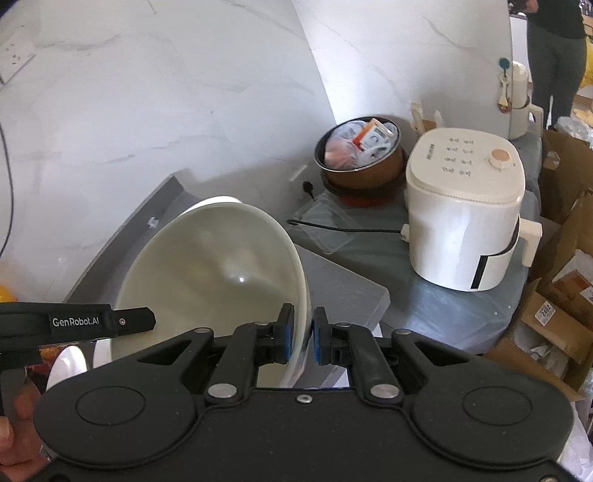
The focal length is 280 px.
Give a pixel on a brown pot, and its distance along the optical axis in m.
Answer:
[361,156], 0.626 m

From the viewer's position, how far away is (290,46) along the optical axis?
63.8cm

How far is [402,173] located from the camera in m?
0.654

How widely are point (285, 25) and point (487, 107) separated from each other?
0.578m

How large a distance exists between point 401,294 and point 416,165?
0.931ft

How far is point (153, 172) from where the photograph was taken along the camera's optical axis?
516 millimetres

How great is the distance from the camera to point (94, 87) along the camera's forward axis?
34.3 centimetres

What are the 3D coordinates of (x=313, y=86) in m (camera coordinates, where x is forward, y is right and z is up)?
(0.759, 0.025, 0.491)

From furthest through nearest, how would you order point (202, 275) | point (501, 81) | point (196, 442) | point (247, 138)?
point (247, 138)
point (501, 81)
point (202, 275)
point (196, 442)

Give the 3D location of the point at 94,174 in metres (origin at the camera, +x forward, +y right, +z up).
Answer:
(0.414, -0.416, 0.138)

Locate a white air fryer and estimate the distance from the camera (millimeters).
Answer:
(467, 215), 335 millimeters

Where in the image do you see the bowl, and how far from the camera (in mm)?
(211, 274), 191 mm

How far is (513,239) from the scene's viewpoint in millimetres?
369

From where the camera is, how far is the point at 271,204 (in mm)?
810

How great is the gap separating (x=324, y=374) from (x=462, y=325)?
1.219 feet

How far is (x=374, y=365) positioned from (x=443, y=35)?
689 millimetres

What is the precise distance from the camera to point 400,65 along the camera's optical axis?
57.4 centimetres

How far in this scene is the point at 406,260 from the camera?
561mm

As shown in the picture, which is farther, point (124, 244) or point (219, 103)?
point (219, 103)

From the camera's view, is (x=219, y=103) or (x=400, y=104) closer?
(x=219, y=103)
